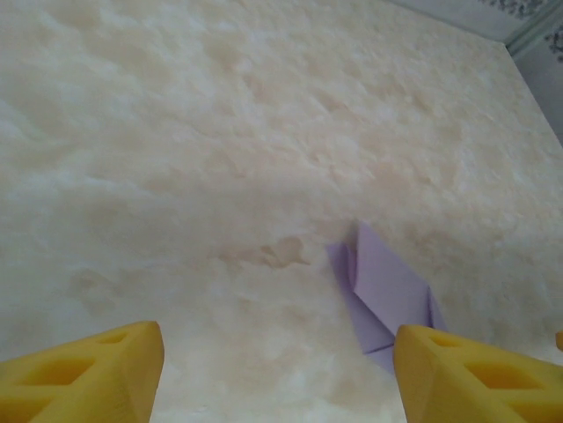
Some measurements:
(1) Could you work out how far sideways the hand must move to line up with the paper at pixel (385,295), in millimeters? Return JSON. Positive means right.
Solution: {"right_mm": 97}
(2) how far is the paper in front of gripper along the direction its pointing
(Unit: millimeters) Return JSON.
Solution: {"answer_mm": 180}
